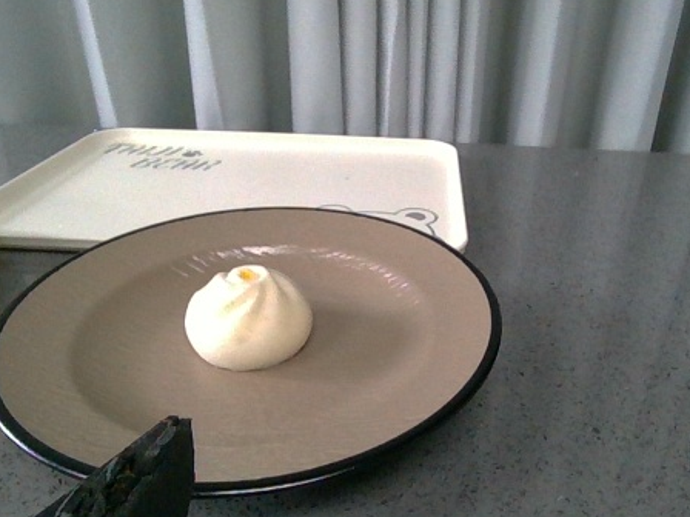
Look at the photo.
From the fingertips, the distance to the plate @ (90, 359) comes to 22.2cm.
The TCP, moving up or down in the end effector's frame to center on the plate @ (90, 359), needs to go 9.1cm down.
